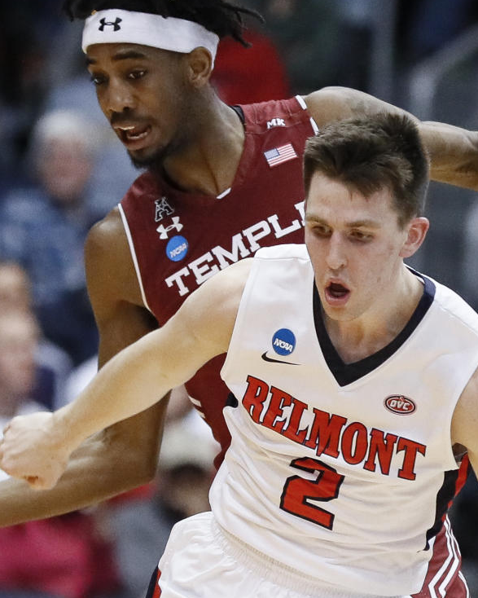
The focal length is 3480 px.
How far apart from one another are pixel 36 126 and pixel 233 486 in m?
12.4

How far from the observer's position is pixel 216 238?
9.25m

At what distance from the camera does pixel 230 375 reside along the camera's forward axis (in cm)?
820

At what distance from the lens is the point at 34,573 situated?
15.2 meters

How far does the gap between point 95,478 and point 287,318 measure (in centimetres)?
167

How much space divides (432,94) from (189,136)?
1209 cm

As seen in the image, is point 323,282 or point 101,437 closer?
point 323,282

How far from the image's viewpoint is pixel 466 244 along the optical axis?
19987 mm

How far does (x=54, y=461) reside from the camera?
8.48 m

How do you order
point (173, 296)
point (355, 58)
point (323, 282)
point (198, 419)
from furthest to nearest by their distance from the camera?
point (355, 58) > point (198, 419) > point (173, 296) > point (323, 282)

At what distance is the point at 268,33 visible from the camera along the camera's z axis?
20022 mm

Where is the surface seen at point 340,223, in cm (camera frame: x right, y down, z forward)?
(22, -16, 746)

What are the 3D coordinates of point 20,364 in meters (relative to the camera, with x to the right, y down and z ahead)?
(-1.03, 0.31, 16.40)

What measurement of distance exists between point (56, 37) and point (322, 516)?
557 inches

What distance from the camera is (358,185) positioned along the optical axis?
745cm

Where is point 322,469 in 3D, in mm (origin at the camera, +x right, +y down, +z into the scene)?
(194, 394, 8041)

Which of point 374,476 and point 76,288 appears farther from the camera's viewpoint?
point 76,288

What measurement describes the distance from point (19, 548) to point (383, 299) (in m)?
7.71

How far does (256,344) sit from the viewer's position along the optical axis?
8008 mm

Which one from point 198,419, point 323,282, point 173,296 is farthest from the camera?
point 198,419

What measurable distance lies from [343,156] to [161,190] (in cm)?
192

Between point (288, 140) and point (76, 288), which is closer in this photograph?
point (288, 140)

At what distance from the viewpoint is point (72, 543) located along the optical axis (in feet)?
50.5
